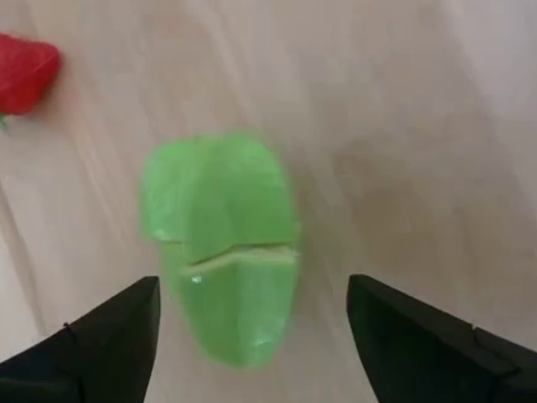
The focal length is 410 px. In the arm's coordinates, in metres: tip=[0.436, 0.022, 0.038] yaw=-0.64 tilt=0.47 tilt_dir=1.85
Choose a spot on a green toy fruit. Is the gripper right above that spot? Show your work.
Green toy fruit: pixel (218, 246)
Where the gripper would land: (254, 290)
Offset right in the picture ≈ -0.009 m
Offset up in the picture ≈ 0.012 m
Picture right, in the arm's axes = (cos(yaw), sin(yaw)) = (cos(-0.64), sin(-0.64)) = (0.802, -0.597)
Picture up, in the arm's axes = (-sin(yaw), cos(yaw)) = (0.597, 0.802)
Move = offset right * picture right + offset up * picture up = -0.009 * (0.802, -0.597) + 0.012 * (0.597, 0.802) = (0.000, 0.015) m
New position = tip + move = (0.436, 0.022) + (0.000, 0.015) = (0.436, 0.037) m
Distance to move = sqrt(0.000^2 + 0.015^2) = 0.015 m
Lined up (within 0.02 m)? 0.015 < 0.02, so yes
